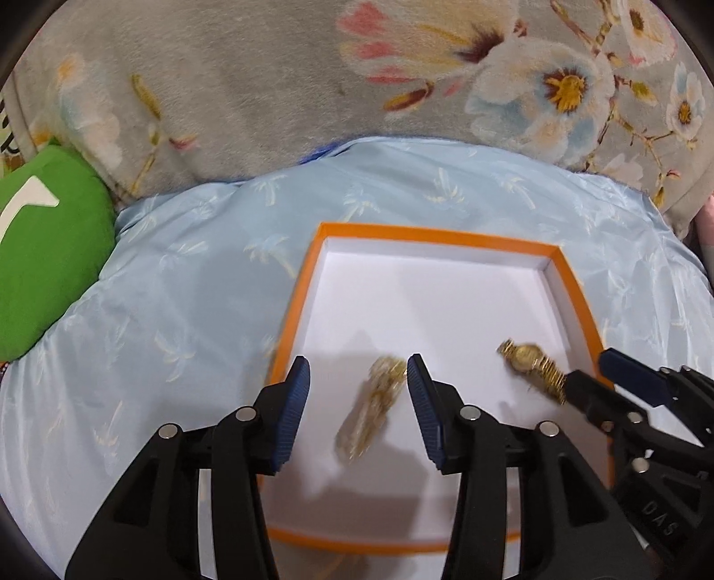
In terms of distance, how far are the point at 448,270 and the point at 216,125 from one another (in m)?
0.284

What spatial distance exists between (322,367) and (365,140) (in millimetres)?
242

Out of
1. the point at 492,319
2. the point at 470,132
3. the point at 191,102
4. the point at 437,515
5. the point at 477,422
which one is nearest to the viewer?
the point at 477,422

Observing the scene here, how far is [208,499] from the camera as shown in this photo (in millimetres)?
104

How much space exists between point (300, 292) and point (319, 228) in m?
0.059

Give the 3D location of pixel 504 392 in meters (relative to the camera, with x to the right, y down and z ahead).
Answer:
(0.093, 0.065, 0.147)

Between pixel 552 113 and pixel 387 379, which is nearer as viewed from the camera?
pixel 387 379

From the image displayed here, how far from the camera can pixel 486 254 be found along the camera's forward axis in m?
0.207

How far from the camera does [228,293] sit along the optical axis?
0.195 m

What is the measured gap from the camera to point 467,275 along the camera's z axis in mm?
208

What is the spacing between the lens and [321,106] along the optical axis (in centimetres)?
24.3

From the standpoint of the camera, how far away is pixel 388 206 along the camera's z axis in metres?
0.243

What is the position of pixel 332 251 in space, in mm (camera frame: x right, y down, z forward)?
(-20, -31, 223)

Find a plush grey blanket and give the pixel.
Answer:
(250, 94)

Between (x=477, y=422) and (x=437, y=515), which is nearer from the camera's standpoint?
(x=477, y=422)

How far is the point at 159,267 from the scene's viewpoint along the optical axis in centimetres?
20.2

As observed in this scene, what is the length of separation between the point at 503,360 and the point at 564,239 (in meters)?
0.157

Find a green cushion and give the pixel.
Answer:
(45, 263)

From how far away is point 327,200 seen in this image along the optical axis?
0.251 meters
